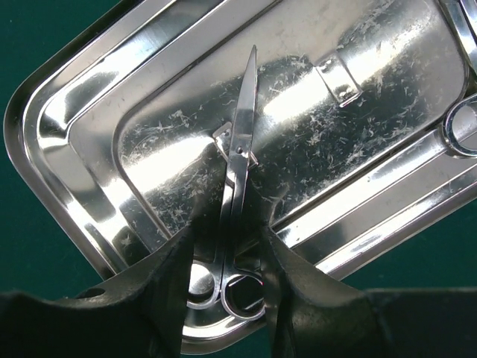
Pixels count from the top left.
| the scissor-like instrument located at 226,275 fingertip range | 1.0 in |
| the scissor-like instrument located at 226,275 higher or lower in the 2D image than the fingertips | lower |
